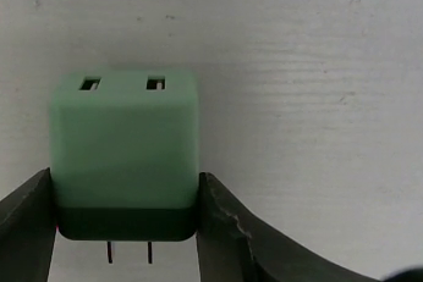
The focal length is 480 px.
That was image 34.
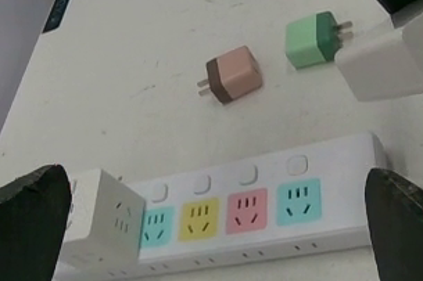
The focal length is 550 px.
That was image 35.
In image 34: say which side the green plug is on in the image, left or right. left
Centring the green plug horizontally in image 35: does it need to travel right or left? left
